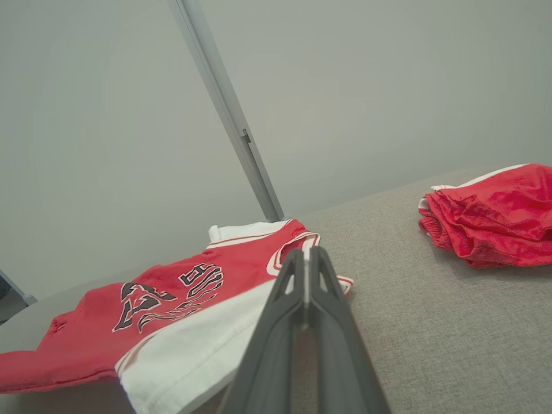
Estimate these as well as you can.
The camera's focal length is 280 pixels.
From the camera, how far is the garment at 95,339 in meters? Answer in JSON.
Answer:
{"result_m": 0.328}
How far does the point at 533,378 lie from the point of view of this shot in meters? Answer in JSON.
Answer:
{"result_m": 0.157}
Find which of the point at 415,46 and the point at 411,291 lies farther from the camera. Answer in JSON.
Answer:
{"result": "point at 415,46"}
Report the depth value at the point at 457,198. (in meters) Answer in JSON.
Answer:
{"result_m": 0.271}
Tell me how far into the scene the point at 28,23 sits, measured from the camera. (in meters) Answer in JSON.
Answer:
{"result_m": 0.714}
